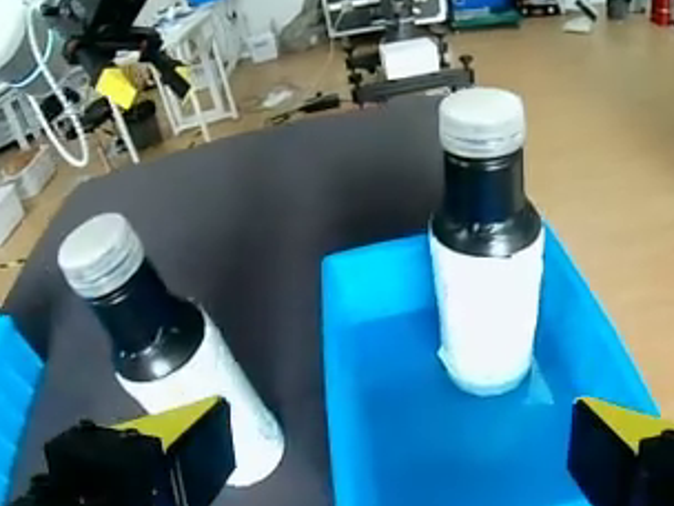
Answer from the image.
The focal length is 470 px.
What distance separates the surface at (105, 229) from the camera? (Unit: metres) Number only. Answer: 0.20
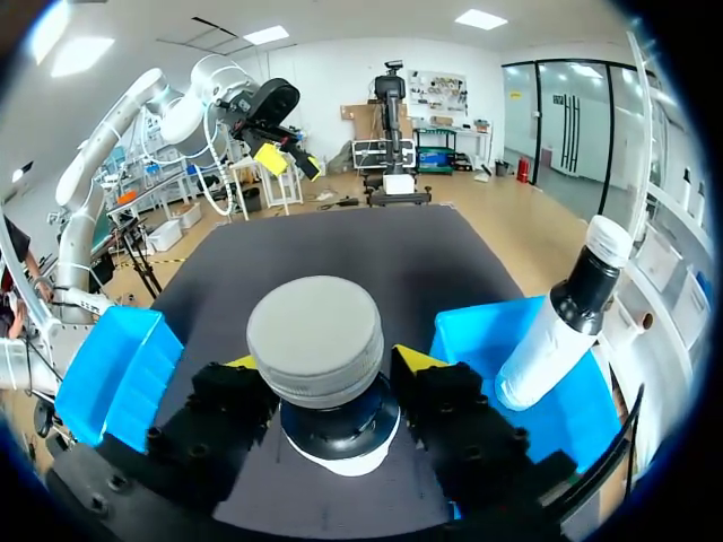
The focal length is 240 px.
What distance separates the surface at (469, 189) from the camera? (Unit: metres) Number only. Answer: 2.79
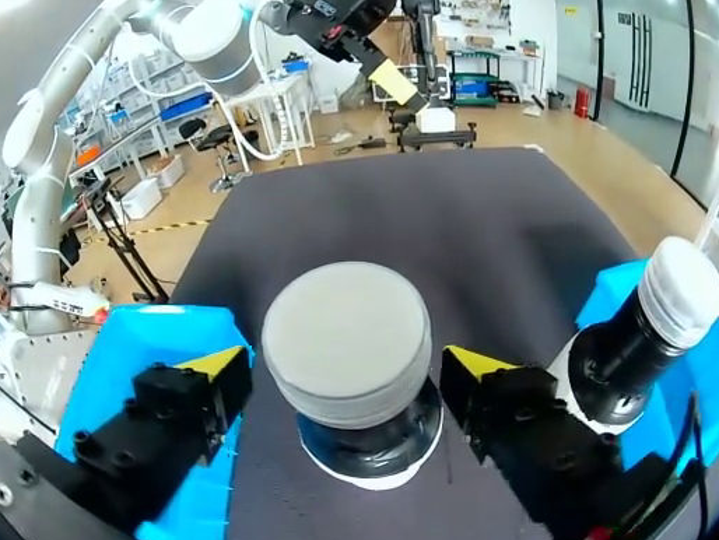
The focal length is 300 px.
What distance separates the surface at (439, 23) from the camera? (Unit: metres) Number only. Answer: 2.76
